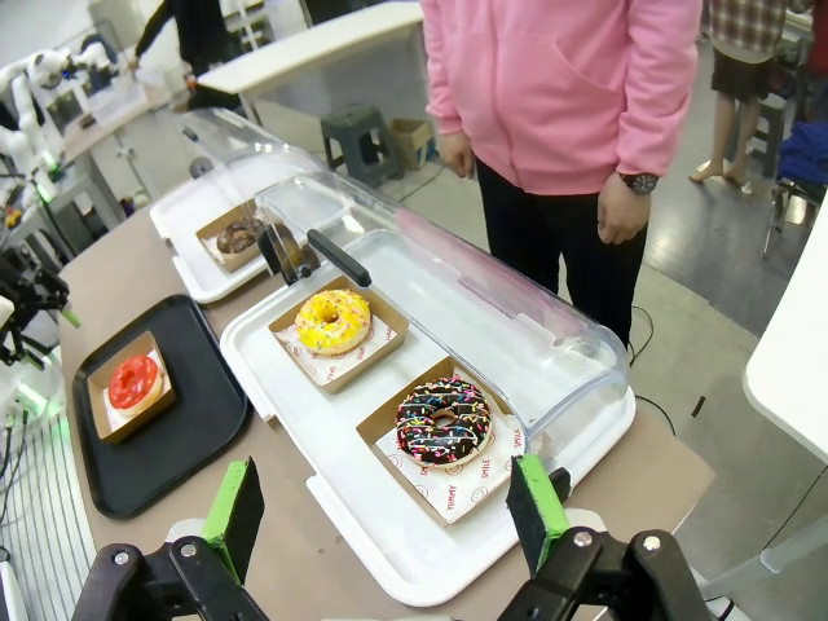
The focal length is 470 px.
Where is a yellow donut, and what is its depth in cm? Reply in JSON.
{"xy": [334, 320], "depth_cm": 58.2}
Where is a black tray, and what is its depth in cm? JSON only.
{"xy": [131, 472], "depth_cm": 51.0}
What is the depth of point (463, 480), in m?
0.430
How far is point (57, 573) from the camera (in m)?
0.535
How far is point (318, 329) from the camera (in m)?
0.560
